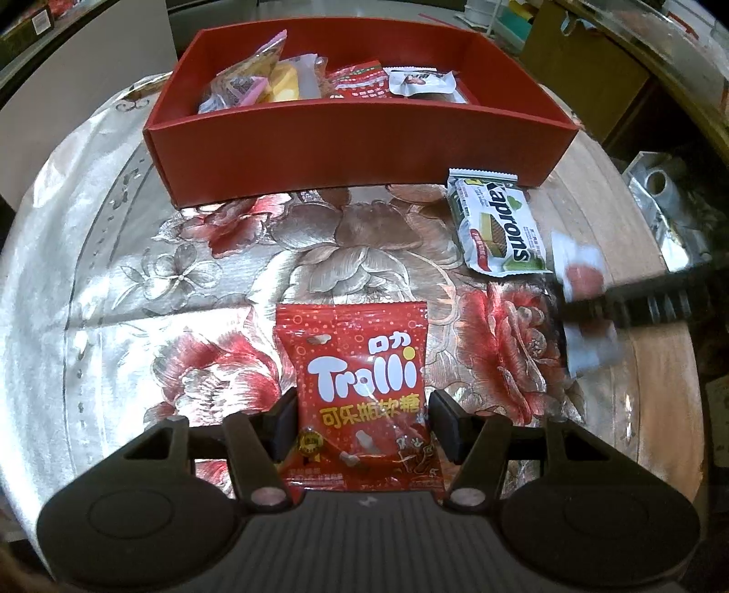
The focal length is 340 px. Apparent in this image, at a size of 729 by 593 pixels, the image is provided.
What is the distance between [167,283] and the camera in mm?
173

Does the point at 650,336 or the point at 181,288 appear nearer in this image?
the point at 181,288

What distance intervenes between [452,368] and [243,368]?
0.360ft

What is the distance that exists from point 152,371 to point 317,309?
0.324 ft

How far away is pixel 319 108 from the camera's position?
0.15 meters

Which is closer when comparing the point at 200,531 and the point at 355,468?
the point at 200,531

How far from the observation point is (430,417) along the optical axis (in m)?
0.13

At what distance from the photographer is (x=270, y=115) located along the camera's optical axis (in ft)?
0.48

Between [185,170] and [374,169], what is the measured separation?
0.12 meters

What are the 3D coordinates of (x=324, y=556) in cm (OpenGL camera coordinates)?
(-0.7, -3.8, -4.4)

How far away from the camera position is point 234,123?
146 millimetres

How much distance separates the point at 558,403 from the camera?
0.18m

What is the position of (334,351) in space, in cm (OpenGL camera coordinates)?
(-1.4, -1.5, -14.2)

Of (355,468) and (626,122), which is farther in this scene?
(626,122)

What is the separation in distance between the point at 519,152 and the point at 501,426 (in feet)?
0.65

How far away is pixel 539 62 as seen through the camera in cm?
60.8

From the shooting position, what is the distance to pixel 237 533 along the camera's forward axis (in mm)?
48

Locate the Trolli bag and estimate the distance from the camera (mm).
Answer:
(359, 387), 136 mm
